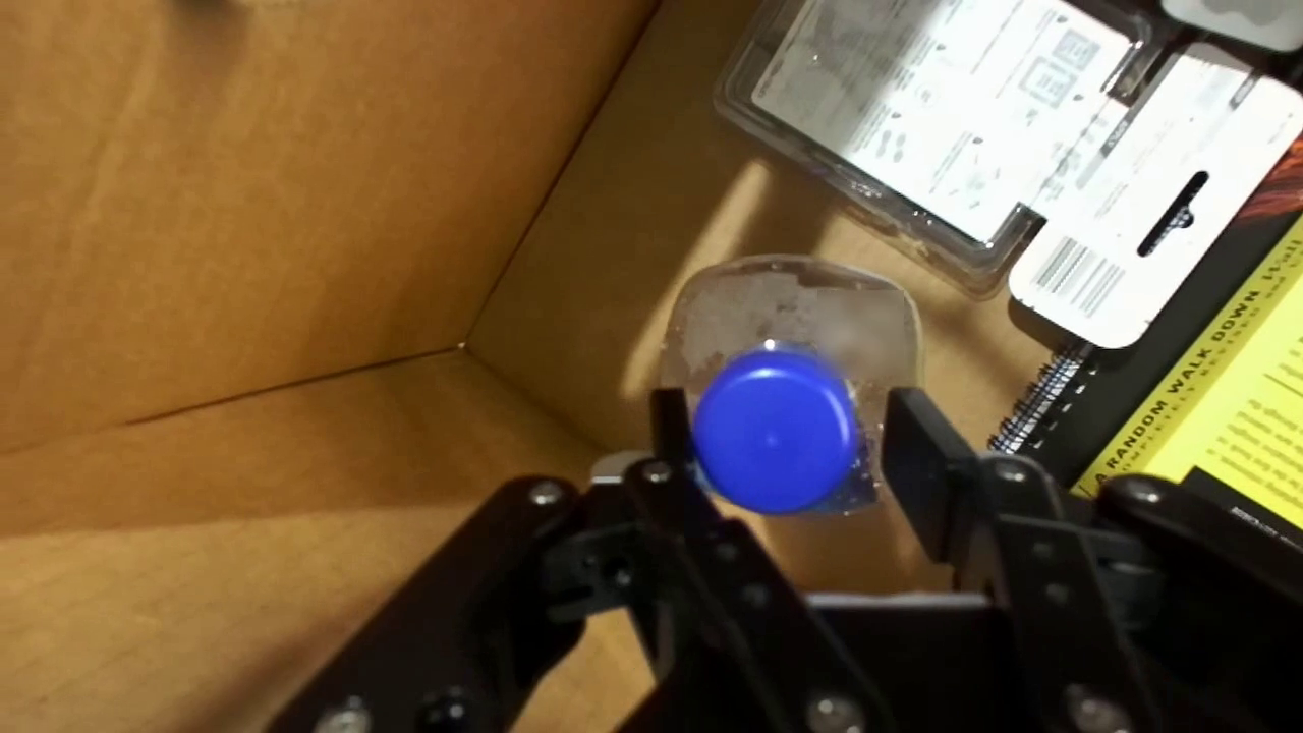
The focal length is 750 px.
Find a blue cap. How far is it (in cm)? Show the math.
Location: (776, 431)
Edges: (696, 445), (854, 417)
Apparent size = √((854 − 696)² + (445 − 417)²) = 160 px
True size ≈ 3.1 cm
Distance from the camera = focal length × true size / apparent size = 750 × 3.1 / 160 = 14.5 cm
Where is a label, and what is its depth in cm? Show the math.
Location: (1165, 181)
Edges: (1092, 144), (1213, 240)
Apparent size = √((1213 − 1092)² + (240 − 144)²) = 154 px
True size ≈ 5.0 cm
Distance from the camera = focal length × true size / apparent size = 750 × 5.0 / 154 = 24.4 cm
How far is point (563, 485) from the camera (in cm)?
12.3
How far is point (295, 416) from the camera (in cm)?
21.5
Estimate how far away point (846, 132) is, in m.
0.276
